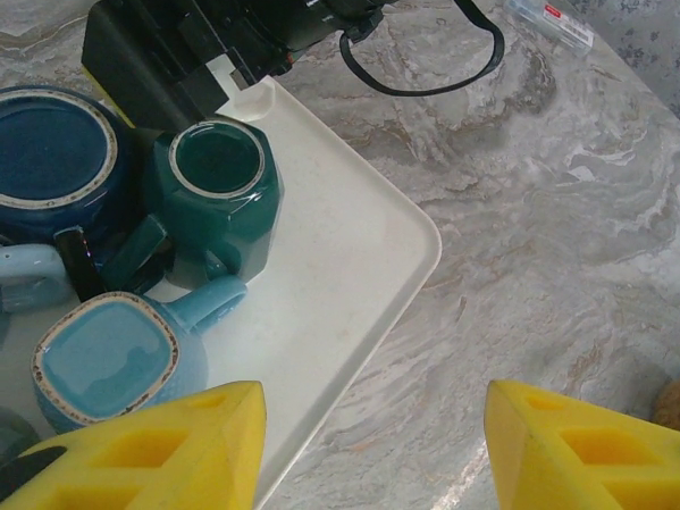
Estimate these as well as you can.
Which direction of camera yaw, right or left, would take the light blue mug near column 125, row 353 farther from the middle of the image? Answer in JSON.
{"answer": "right"}
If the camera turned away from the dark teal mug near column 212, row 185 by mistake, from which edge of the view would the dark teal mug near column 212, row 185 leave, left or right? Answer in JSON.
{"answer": "left"}
